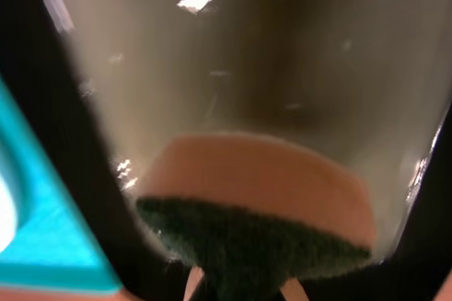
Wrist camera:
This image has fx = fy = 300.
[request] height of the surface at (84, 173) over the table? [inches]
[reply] 0.9
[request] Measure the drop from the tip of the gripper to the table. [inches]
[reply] 3.2
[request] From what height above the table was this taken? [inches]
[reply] 5.2
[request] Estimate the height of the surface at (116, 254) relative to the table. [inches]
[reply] 1.2
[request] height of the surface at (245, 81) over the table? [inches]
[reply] 0.0
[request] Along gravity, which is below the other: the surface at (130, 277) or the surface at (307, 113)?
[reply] surface at (307, 113)
